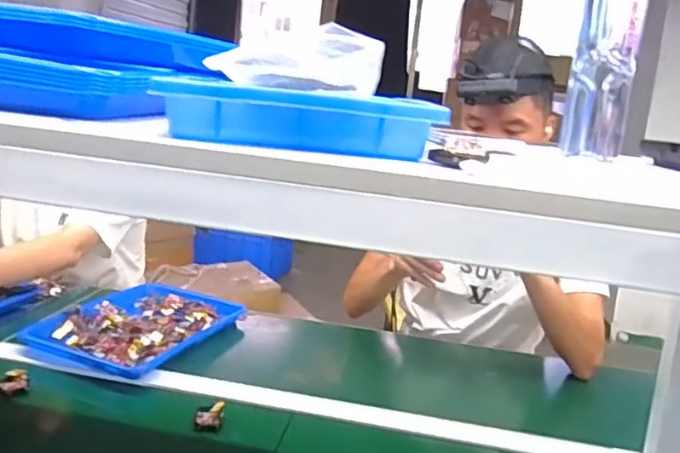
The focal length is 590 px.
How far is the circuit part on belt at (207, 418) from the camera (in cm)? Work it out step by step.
Opposite edges: (194, 416), (224, 416)
Physical size ≈ 4.1 cm
Size in the image = 224 - 194 = 30 px
Depth = focal length * physical size / size in the image = 590 * 4.1 / 30 = 80.6 cm
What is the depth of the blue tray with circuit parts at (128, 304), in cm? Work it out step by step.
Opposite edges: (16, 339), (246, 310)
Physical size ≈ 41.7 cm
Size in the image = sqrt((246 - 16)^2 + (339 - 310)^2) = 232 px
Depth = focal length * physical size / size in the image = 590 * 41.7 / 232 = 106.0 cm
